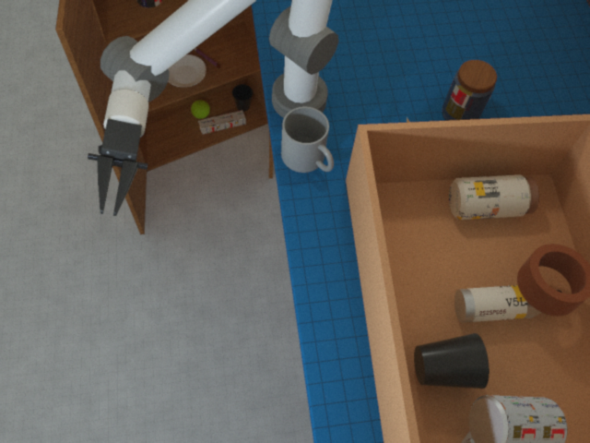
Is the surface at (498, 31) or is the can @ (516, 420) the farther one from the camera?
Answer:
The surface at (498, 31).
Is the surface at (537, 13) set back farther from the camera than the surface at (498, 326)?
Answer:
Yep.
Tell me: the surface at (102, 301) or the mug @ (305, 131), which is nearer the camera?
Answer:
The mug @ (305, 131).
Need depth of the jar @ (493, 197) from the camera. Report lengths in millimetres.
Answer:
1034 mm.
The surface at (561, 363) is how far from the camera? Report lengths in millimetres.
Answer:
977 mm.
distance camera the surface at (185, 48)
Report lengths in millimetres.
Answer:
1014 mm.
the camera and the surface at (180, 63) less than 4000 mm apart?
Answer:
Yep.
